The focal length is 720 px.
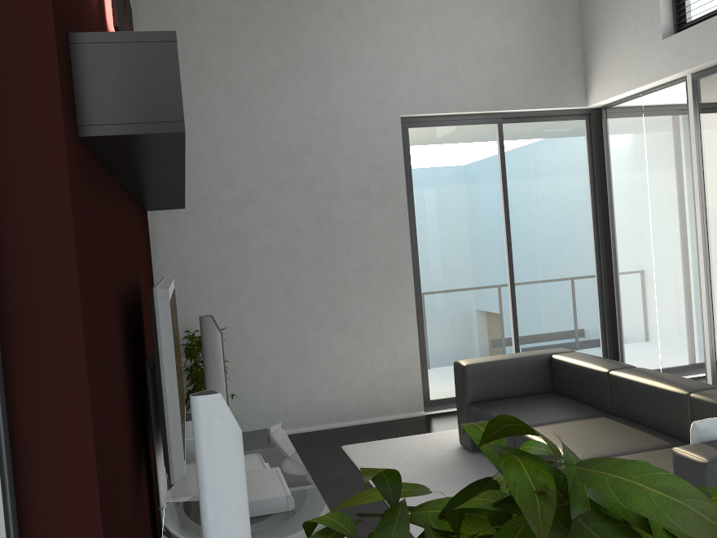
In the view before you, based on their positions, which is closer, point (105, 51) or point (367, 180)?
point (105, 51)

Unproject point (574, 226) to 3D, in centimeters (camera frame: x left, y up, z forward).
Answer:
(-208, 41, 701)

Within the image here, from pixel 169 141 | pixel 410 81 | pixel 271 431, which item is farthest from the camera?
pixel 410 81

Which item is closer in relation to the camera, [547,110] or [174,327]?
[174,327]

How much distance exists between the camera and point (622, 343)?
22.8ft

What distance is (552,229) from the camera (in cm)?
696

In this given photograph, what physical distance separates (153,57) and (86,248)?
0.59 metres

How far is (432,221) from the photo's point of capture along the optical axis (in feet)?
21.8

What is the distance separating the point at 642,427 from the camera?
426cm

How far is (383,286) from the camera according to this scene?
254 inches

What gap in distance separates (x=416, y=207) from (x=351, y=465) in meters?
2.48

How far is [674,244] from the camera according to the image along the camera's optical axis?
6097 millimetres

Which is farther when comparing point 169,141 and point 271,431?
point 271,431

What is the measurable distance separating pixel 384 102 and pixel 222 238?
73.7 inches

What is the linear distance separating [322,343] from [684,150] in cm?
338

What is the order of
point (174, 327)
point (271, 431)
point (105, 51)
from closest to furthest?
1. point (105, 51)
2. point (174, 327)
3. point (271, 431)

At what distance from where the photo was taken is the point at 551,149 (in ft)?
22.8

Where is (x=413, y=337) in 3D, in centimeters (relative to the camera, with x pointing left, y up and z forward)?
(-49, -62, 651)

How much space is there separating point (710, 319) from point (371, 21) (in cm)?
376

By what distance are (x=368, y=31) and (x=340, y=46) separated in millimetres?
292

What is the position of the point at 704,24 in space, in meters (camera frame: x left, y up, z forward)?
(-2.52, 1.78, 5.30)

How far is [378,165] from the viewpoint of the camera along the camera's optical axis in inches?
252

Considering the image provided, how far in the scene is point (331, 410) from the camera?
635 cm
